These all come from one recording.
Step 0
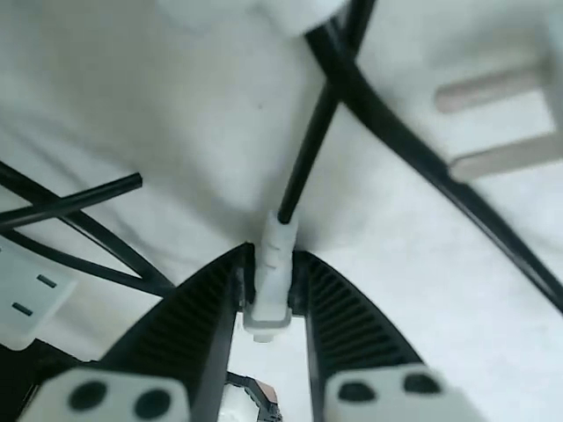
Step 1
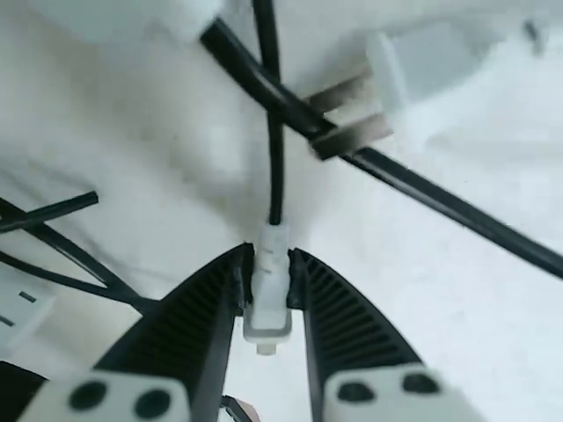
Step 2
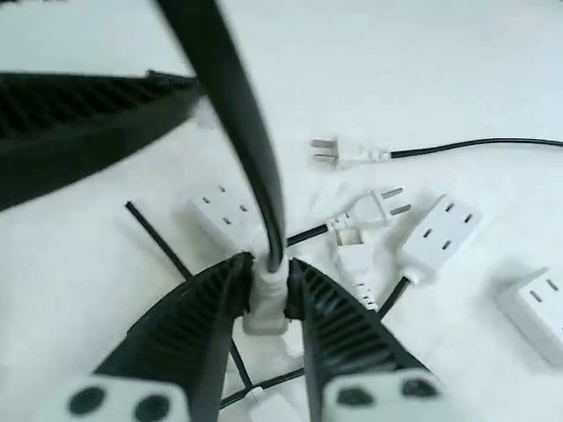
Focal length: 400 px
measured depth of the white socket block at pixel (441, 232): 230 millimetres
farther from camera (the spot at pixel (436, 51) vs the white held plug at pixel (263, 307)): the spot at pixel (436, 51)
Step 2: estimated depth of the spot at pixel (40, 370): 217 millimetres
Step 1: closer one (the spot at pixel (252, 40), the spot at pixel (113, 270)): the spot at pixel (252, 40)
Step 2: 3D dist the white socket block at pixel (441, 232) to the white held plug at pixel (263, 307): 146 millimetres
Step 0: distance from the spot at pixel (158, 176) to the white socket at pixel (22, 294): 73 millimetres
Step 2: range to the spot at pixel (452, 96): 300 millimetres
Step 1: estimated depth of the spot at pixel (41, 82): 106 millimetres
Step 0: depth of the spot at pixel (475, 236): 101 millimetres
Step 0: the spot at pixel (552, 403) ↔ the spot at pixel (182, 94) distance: 196 millimetres
